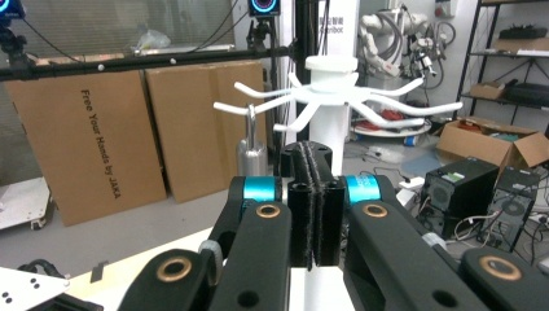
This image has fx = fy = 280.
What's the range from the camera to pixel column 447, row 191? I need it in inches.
56
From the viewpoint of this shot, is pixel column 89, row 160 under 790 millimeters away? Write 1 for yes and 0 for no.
0
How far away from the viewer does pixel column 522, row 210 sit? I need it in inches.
52
